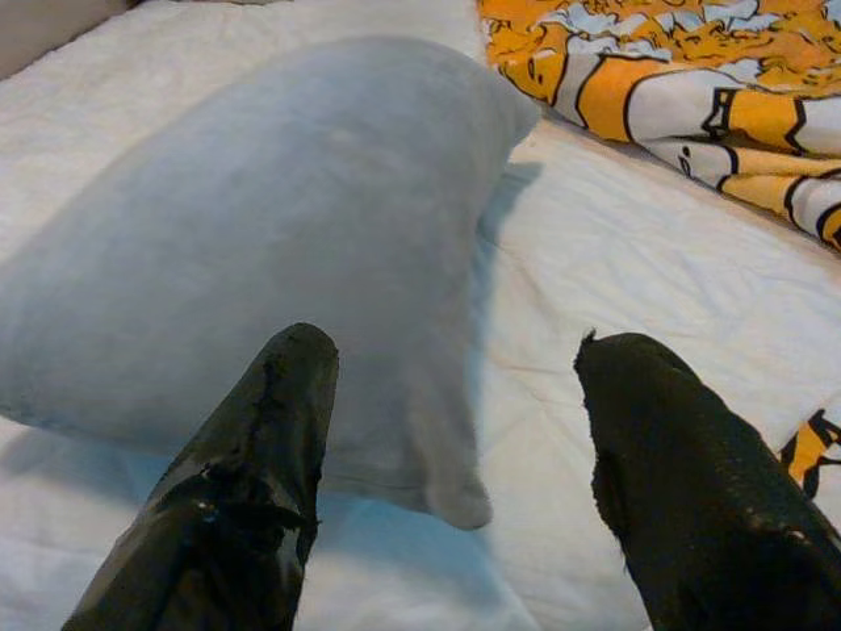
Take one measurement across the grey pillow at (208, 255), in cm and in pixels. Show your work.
True size: about 19.8 cm
Endpoints: (36, 236), (467, 286)
Size in pixels = sqrt((467 - 36)^2 + (286 - 236)^2) = 434 px
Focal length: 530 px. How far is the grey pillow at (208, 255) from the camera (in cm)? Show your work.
Depth = focal length * true size / size in pixels = 530 * 19.8 / 434 = 24.2 cm
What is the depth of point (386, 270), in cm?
21.7
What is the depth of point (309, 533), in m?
0.073
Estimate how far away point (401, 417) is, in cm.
19.7
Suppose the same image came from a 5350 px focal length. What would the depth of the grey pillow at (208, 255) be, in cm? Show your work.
Depth = focal length * true size / size in pixels = 5350 * 19.8 / 434 = 244.1 cm
